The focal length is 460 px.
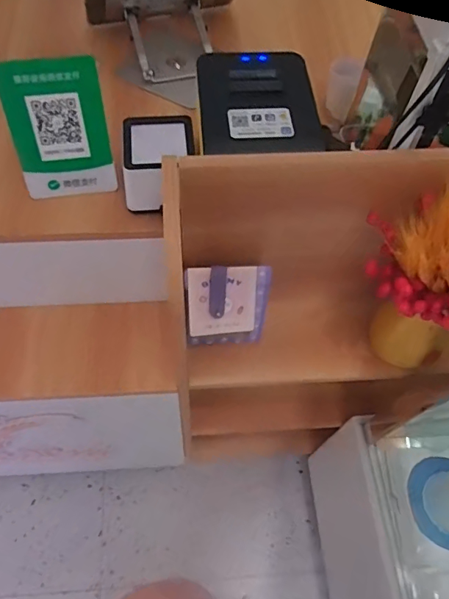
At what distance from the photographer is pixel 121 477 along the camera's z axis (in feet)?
4.159

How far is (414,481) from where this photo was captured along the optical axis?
822mm

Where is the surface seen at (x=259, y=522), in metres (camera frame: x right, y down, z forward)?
(0.094, 0.607, 1.233)

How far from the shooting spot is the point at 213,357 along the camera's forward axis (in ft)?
2.251

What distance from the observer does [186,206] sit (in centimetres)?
54.1

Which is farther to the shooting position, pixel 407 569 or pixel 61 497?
pixel 61 497

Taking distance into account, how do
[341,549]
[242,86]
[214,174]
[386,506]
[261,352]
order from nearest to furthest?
[214,174] < [242,86] < [261,352] < [386,506] < [341,549]

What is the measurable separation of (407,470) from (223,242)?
0.550 meters

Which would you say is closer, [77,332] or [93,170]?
[93,170]

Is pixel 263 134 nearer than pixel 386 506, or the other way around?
pixel 263 134

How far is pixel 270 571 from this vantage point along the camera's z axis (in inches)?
46.27

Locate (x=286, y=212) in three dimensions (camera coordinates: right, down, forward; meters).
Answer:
(0.079, -0.110, 0.598)

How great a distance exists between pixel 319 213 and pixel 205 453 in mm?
889

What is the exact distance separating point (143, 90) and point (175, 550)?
109.7cm

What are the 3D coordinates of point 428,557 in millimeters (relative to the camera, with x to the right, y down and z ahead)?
(346, 437, 772)

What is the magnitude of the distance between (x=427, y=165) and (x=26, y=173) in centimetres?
47.6

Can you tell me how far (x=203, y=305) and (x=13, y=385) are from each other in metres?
0.332

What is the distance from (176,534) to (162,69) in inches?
43.11

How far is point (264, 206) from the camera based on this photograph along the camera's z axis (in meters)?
0.582

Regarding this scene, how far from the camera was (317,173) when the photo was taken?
1.771 ft

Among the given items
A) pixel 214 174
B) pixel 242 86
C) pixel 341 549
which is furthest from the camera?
pixel 341 549

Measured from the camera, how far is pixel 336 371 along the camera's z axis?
2.364 feet

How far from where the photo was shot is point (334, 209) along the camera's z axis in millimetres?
597
